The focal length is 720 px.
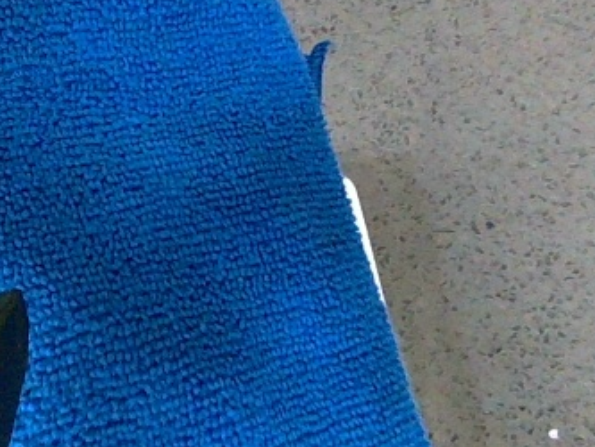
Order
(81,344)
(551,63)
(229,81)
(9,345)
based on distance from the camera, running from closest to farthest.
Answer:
(9,345) → (81,344) → (229,81) → (551,63)

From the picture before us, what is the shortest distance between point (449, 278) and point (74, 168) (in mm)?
178

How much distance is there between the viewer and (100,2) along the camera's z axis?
0.496ft

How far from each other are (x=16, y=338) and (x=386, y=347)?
0.090m

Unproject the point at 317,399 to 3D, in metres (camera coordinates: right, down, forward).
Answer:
(0.004, 0.037, 0.153)

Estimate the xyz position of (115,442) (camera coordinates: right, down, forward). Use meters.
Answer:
(-0.034, 0.040, 0.132)

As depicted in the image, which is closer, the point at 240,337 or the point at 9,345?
the point at 9,345

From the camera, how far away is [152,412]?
137mm

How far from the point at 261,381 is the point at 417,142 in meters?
0.166

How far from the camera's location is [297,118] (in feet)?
0.547

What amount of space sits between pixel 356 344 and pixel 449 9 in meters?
0.185

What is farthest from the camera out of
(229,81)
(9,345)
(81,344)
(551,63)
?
(551,63)

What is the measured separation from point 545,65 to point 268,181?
0.175 m

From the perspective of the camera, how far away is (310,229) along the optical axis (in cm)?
16.1

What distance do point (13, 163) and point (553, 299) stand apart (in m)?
0.210

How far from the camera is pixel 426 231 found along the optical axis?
0.286 m

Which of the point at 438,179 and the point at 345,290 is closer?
the point at 345,290

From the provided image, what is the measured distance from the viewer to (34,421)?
12.8cm

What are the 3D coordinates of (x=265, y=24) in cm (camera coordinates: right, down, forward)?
(-0.8, -4.8, 16.9)

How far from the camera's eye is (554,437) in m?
0.271

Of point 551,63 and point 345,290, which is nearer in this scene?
point 345,290

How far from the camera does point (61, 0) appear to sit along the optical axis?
147 mm

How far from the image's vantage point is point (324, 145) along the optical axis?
0.169m
